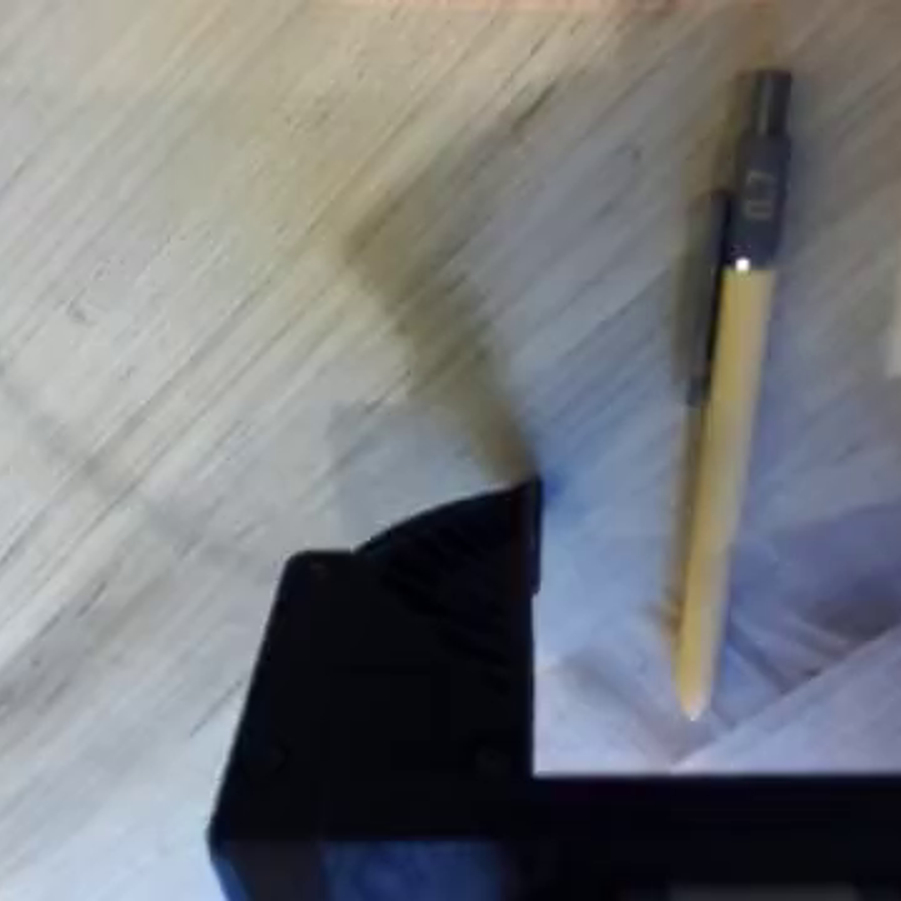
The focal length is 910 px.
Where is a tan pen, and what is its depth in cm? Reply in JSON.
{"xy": [754, 234], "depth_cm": 17.0}
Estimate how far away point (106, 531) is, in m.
0.21
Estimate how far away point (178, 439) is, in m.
0.20
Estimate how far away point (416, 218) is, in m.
0.18
